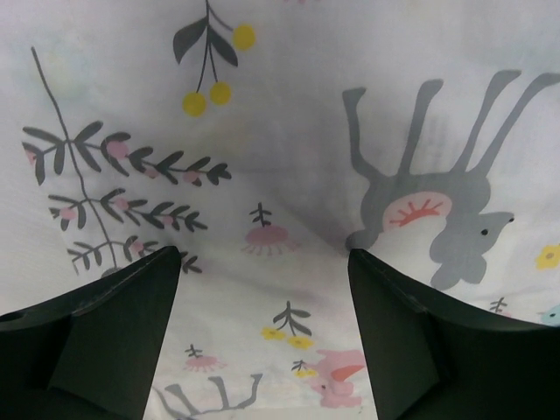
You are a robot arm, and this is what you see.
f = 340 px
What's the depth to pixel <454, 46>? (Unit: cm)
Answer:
10.6
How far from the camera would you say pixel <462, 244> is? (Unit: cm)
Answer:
15.2
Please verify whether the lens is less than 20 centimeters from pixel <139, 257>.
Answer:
yes
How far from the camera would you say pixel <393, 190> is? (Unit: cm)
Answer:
13.5
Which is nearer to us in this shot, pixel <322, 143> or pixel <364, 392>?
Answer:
pixel <322, 143>
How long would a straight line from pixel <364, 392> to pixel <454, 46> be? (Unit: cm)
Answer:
20.3
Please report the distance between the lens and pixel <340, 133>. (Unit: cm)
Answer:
12.1
